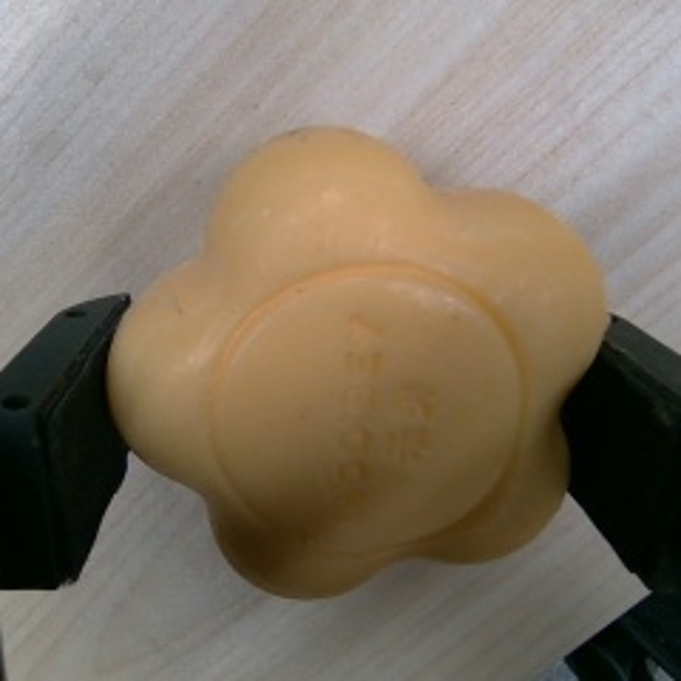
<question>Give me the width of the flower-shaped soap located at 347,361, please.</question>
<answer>6.3 cm.</answer>
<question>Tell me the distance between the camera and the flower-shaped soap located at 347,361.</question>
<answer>7.2 cm.</answer>
